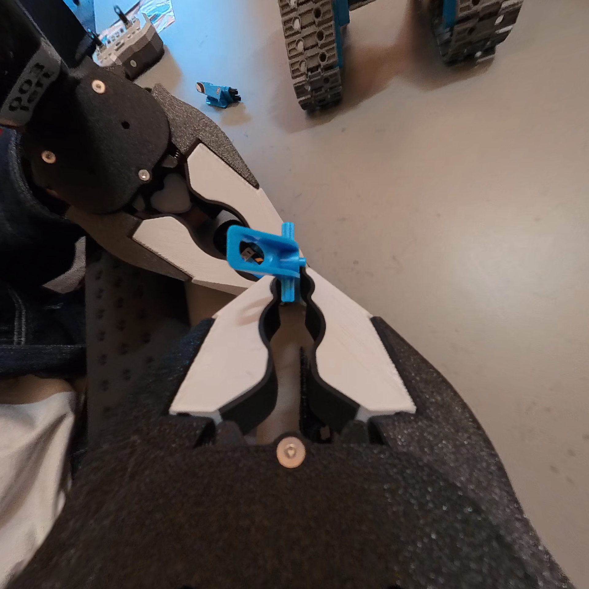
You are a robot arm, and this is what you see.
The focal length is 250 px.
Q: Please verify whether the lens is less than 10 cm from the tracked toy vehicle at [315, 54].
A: no
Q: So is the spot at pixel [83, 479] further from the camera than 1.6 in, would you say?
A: yes
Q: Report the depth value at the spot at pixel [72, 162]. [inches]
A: 5.1 in from the camera.
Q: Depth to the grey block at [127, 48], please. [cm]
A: 34.0 cm or so.
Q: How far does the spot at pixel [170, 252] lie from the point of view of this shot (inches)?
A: 5.9 in from the camera.
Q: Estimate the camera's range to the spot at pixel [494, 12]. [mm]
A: Its depth is about 163 mm.
